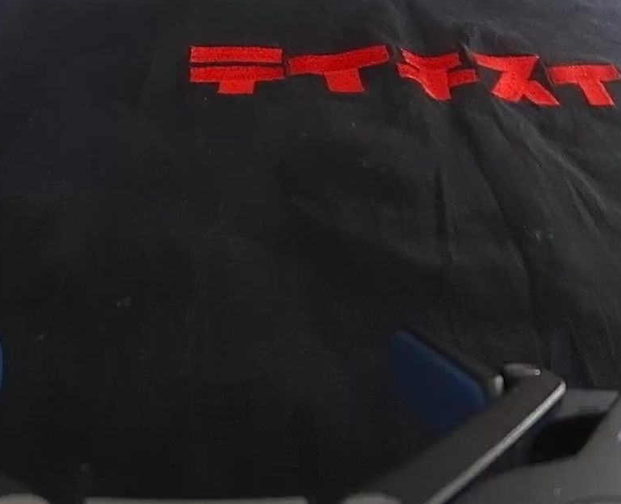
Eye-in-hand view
**Where along the depth axis is the spot at column 4, row 175, counting from the camera? Give it in centimeters. Answer in JSON.**
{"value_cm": 19.6}

**Which is the more faraway one, the spot at column 582, row 424 or the spot at column 140, row 262? Answer in JSON.**
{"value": "spot at column 140, row 262"}

**Is the spot at column 365, row 312 more than 29 centimeters from where the picture was taken? Answer in JSON.**
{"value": false}

**the spot at column 43, row 363 further than 25 centimeters from cam
Answer in JSON.**
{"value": false}

**For this image, determine the depth of the spot at column 51, row 140. Give it in centimeters. Answer in JSON.**
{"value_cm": 20.9}

**Need depth of the spot at column 292, row 180 from the camera. Give it in centimeters. Answer in JSON.**
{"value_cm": 21.6}

